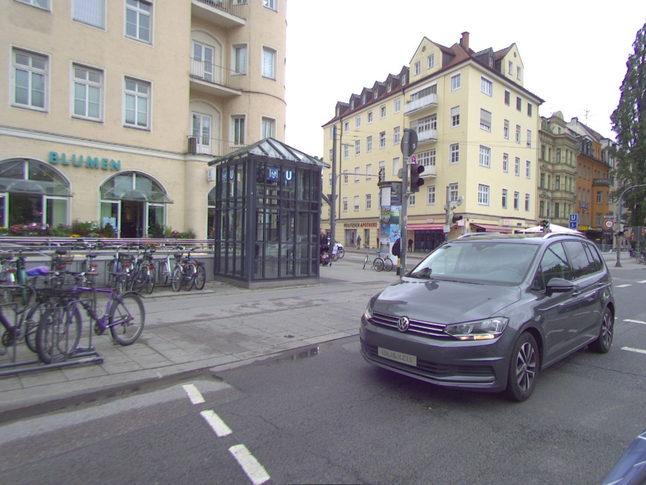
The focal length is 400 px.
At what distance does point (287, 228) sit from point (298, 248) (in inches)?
77.6

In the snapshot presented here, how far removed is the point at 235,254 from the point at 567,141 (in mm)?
51697

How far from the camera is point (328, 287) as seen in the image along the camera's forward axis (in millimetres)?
11127

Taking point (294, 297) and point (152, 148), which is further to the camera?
point (152, 148)

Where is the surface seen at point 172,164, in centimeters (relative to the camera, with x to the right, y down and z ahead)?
(-735, -365, 1960)

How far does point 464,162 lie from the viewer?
37300 mm

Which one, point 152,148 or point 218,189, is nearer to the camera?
point 218,189

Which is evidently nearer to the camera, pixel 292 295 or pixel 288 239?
pixel 292 295

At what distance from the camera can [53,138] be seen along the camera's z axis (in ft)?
54.1

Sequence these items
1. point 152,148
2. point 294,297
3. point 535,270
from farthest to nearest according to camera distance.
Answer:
point 152,148, point 294,297, point 535,270

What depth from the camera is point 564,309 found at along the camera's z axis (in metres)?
10.8

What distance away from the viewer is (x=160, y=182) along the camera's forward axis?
19343 mm

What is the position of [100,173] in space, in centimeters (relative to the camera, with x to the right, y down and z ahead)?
(-973, -289, 1765)

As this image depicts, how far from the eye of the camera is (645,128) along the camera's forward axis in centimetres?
4787

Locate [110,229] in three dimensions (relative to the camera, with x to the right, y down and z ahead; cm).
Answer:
(-926, -53, 1758)

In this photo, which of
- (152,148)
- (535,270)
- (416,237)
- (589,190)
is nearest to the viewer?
(535,270)

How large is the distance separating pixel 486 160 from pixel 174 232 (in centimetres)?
3170

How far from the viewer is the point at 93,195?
17488 millimetres

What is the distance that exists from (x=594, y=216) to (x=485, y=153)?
33473 millimetres

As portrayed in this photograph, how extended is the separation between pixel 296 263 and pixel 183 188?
35.8 ft

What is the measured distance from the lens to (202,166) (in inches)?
785

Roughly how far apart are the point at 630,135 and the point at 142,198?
57966mm

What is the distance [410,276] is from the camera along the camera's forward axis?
16.9 ft
